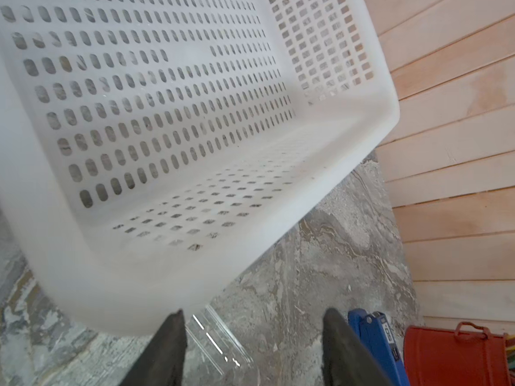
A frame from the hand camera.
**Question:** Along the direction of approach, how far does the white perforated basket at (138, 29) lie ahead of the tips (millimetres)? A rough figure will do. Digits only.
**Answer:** 183

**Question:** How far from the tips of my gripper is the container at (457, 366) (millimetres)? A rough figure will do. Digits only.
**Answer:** 420

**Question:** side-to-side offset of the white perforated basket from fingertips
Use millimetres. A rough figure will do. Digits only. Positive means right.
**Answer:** -88

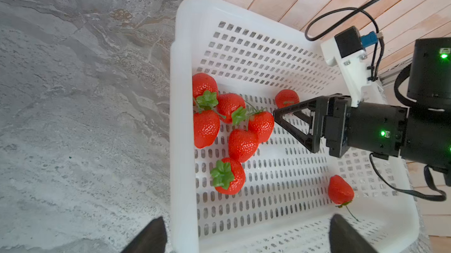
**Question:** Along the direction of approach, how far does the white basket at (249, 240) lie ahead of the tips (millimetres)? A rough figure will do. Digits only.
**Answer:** 99

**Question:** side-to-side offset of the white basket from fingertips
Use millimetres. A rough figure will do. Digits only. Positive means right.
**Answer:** 3

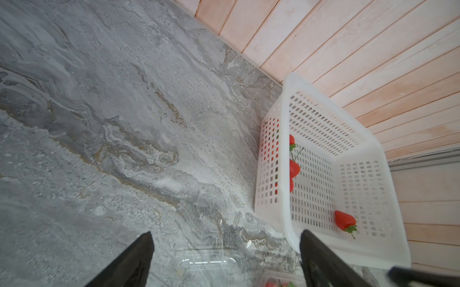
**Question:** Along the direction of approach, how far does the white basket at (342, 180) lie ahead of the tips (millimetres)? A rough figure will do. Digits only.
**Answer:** 274

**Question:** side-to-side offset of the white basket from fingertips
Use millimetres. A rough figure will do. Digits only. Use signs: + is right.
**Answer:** 305

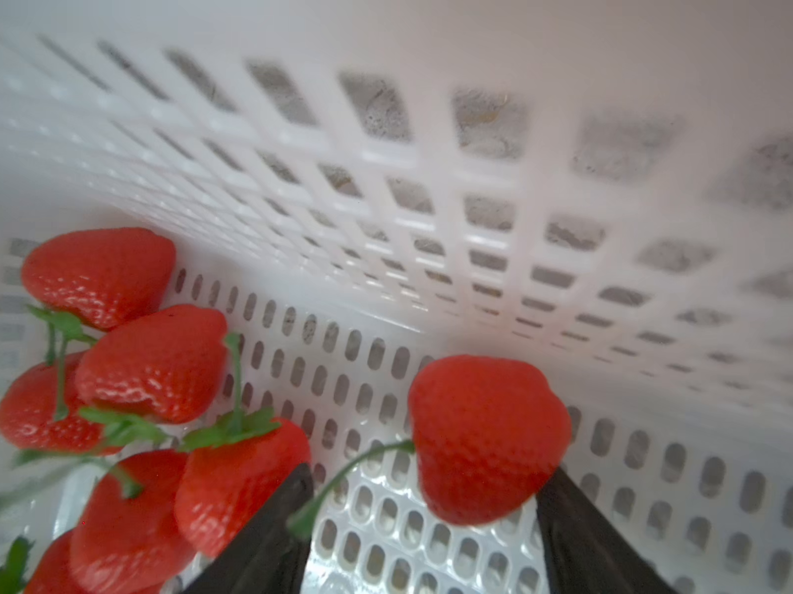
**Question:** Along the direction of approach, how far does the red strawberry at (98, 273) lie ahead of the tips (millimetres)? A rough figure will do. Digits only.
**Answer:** 51

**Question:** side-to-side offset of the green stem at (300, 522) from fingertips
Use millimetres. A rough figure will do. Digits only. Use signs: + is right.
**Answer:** -28

